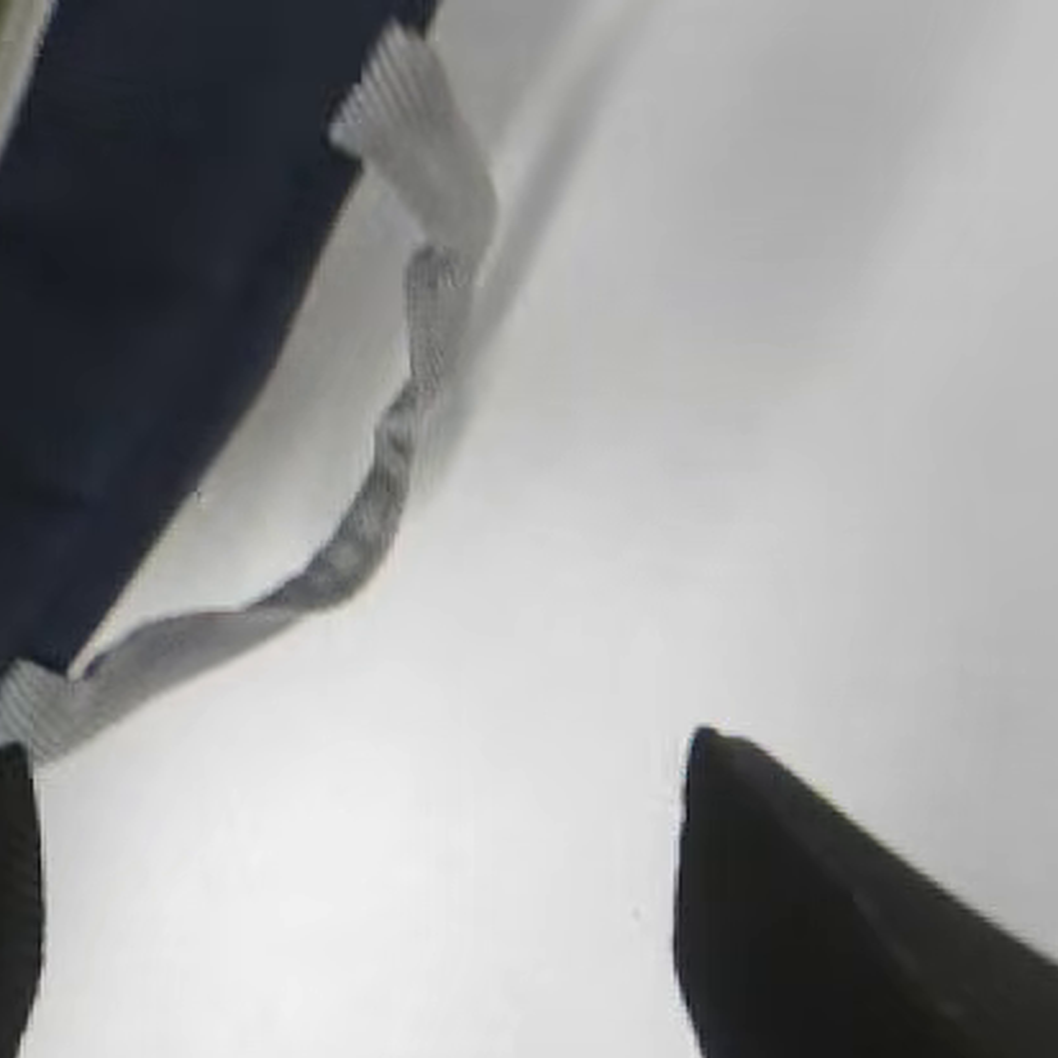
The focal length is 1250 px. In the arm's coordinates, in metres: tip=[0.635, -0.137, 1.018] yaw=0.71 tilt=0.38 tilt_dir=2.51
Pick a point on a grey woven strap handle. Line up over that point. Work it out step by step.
Grey woven strap handle: pixel (403, 126)
Going straight down, the gripper lands at: (411, 614)
Gap right in the picture: about 0.002 m
Gap up in the picture: about 0.091 m
Picture right, in the arm's axes = (cos(yaw), sin(yaw)) = (cos(0.71), sin(0.71)) = (0.758, 0.652)
Picture up, in the arm's axes = (-sin(yaw), cos(yaw)) = (-0.652, 0.758)
Move = gap right * picture right + gap up * picture up = 0.002 * (0.758, 0.652) + 0.091 * (-0.652, 0.758) = (-0.058, 0.070) m
Target = tip + move = (0.635, -0.137) + (-0.058, 0.070) = (0.577, -0.067) m
Length of the move = sqrt((-0.058)^2 + 0.070^2) = 0.091 m
Lined up to begin with (within 0.02 m)? 0.091 >= 0.02, so no
